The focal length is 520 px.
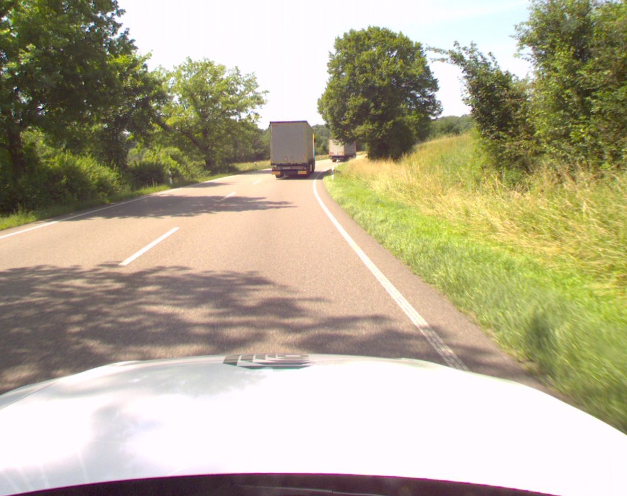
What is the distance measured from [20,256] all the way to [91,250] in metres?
1.12

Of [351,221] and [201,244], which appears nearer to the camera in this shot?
[201,244]

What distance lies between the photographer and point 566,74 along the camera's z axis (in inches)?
448

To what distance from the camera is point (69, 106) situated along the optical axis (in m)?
18.8

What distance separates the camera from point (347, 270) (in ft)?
24.0

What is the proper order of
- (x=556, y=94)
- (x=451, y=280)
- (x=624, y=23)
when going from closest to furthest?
(x=451, y=280) → (x=624, y=23) → (x=556, y=94)

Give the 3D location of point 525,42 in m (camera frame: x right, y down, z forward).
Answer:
(4.95, -4.77, 12.24)

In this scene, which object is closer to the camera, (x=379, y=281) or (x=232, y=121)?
(x=379, y=281)

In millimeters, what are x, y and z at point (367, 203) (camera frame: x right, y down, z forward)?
(1489, -1324, 15331)

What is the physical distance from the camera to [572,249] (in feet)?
23.0

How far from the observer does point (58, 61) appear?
16.9 metres

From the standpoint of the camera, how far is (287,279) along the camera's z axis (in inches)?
272

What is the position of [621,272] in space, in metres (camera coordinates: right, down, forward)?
(3.48, 0.22, 6.55)

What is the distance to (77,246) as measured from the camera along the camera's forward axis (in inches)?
365

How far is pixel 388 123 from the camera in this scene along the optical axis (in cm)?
4217

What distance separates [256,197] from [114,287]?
1404cm

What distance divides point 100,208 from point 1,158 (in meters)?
3.75

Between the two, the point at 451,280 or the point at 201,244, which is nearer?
the point at 451,280

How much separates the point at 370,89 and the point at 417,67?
13.8 ft

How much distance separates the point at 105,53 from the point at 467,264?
1633 centimetres

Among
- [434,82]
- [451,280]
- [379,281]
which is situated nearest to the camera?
[451,280]

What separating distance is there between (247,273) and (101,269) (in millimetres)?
2106

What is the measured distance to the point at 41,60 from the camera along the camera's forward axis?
14510 millimetres
